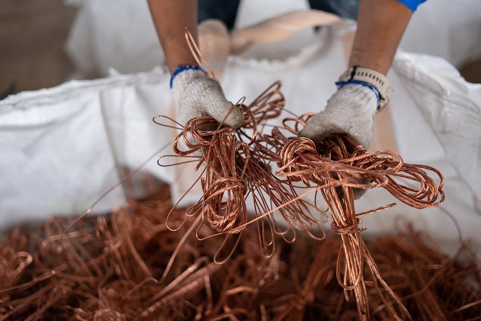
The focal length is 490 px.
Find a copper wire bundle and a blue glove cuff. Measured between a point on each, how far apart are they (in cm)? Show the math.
Copper wire bundle: at (241, 177), depth: about 63.5 cm
Blue glove cuff: at (361, 83), depth: about 72.8 cm
Offset in the image plane: about 22.4 cm
Depth offset = 72.8 - 63.5 = 9.3 cm
Straight-line distance = sqrt(offset in the image plane^2 + depth offset^2) = sqrt(22.4^2 + 9.3^2) = 24.3 cm
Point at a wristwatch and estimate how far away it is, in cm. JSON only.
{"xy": [370, 80], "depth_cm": 73.0}
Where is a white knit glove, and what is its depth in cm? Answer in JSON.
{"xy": [345, 118], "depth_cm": 68.0}
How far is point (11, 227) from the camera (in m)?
0.98
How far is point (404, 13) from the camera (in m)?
0.73
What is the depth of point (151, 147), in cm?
98.3
